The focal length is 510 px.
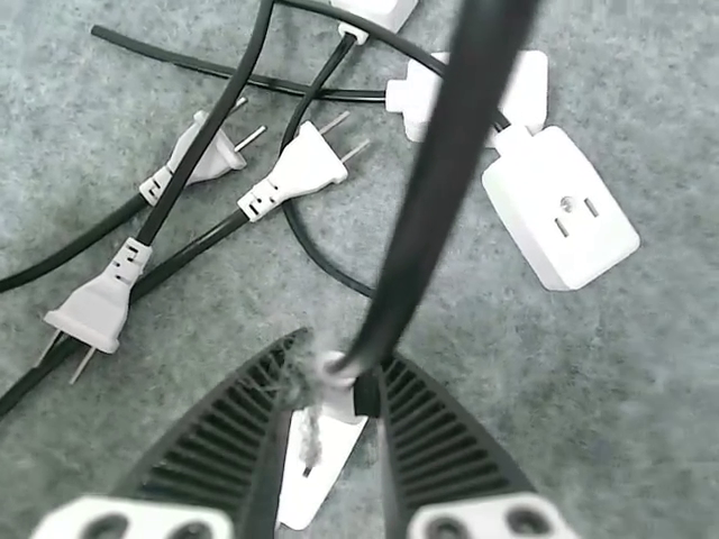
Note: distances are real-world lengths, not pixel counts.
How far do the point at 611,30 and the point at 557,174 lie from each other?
3.26 inches

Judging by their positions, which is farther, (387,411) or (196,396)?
(196,396)

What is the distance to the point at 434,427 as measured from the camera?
0.319 ft

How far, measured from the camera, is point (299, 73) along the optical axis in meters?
0.208

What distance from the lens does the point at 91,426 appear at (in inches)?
7.14

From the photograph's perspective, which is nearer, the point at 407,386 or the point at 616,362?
the point at 407,386

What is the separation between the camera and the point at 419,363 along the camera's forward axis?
17.8 cm

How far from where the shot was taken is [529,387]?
0.571 feet

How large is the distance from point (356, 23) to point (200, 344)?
139mm

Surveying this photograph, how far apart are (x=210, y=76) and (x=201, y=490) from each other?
178 mm

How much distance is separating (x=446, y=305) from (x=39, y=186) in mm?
173

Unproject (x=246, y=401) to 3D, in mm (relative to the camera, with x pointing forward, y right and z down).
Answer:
(102, -22, 28)

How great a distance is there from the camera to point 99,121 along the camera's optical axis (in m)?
0.216

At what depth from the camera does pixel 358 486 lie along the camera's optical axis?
17.0cm

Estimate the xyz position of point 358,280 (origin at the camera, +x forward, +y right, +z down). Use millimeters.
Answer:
(187, 2, 6)

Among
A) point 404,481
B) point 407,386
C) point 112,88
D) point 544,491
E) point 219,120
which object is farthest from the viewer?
point 112,88

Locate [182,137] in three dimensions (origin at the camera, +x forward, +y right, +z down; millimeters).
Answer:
(196, -66, -49)

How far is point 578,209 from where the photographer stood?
16.6cm

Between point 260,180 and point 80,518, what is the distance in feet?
0.477

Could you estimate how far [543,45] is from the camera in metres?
0.204

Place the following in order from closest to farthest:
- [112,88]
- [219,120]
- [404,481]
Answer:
[404,481] → [219,120] → [112,88]

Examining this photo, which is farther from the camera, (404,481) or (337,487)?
(337,487)

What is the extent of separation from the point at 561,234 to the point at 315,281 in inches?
3.38
